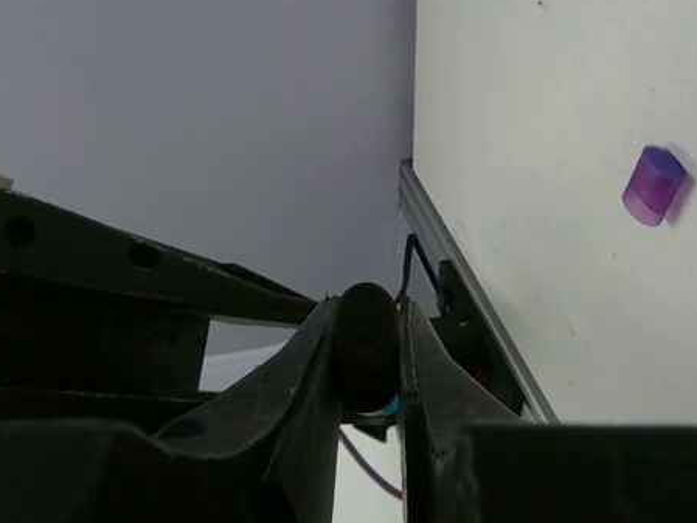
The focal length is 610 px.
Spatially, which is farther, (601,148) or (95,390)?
(601,148)

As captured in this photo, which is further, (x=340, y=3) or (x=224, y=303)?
(x=340, y=3)

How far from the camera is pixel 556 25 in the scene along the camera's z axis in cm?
36.6

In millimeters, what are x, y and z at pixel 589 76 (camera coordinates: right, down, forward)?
(139, -107, 339)

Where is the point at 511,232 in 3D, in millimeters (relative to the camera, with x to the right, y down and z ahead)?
(134, -24, 491)

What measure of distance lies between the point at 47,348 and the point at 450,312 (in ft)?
1.598

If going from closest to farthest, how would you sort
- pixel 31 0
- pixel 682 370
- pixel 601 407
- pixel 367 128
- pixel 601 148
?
pixel 682 370 → pixel 601 148 → pixel 601 407 → pixel 31 0 → pixel 367 128

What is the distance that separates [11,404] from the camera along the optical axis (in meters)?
0.162

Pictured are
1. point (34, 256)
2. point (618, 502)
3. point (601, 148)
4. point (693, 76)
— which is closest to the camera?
point (618, 502)

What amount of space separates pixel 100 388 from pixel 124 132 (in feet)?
1.916

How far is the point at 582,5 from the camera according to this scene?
0.333 m

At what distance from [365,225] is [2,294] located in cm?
69.8

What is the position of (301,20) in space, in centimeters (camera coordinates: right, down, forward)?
(-5.2, -27.0, 67.6)

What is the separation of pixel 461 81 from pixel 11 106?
19.18 inches

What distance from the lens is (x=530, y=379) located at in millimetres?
497

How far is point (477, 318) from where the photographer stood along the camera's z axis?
575 mm

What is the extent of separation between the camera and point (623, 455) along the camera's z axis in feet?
0.105

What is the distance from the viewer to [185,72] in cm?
68.9

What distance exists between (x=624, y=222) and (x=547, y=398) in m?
0.193

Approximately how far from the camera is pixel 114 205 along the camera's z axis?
771mm

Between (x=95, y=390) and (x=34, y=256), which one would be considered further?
(x=95, y=390)

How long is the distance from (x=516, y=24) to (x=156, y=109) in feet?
1.459

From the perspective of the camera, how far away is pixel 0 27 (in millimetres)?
632
